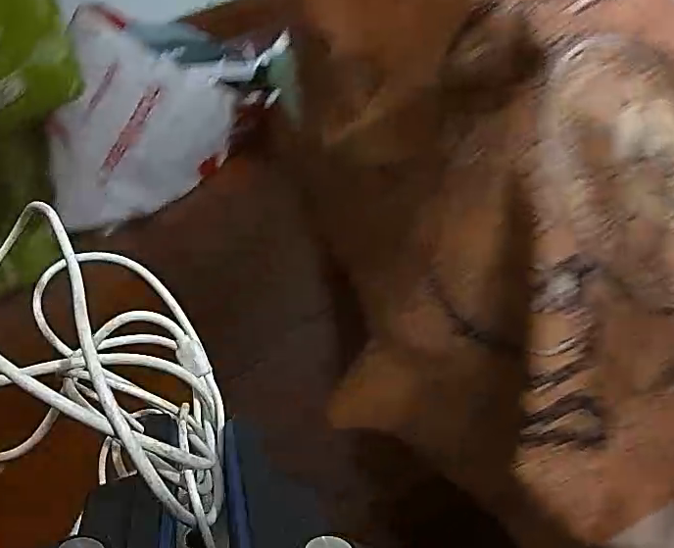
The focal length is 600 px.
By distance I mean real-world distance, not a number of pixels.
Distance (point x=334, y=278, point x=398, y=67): 454 millimetres
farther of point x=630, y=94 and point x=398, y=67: point x=398, y=67
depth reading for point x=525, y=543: 312 millimetres
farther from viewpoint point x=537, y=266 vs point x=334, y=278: point x=334, y=278
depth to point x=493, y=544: 601 millimetres
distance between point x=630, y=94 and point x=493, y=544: 509 millimetres
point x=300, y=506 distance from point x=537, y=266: 197 millimetres
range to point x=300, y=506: 90 millimetres
